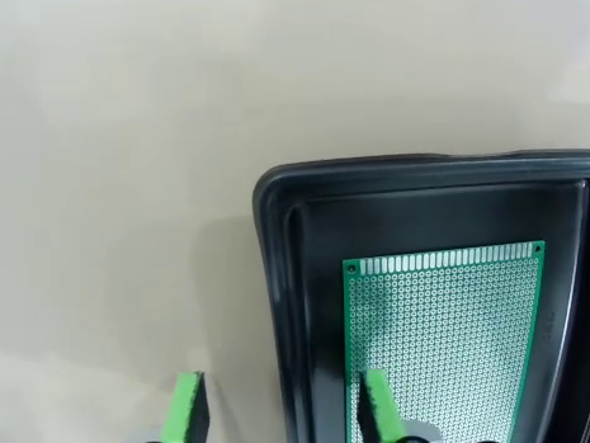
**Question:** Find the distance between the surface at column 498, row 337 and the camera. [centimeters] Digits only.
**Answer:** 16.7

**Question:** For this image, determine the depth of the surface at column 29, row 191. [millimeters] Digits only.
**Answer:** 140

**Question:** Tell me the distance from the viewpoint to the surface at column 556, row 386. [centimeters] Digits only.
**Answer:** 17.5

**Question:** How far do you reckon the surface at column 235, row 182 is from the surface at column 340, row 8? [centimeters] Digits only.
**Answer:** 6.6

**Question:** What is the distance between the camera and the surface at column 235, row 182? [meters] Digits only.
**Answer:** 0.146

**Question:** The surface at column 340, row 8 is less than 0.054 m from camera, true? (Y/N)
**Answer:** N

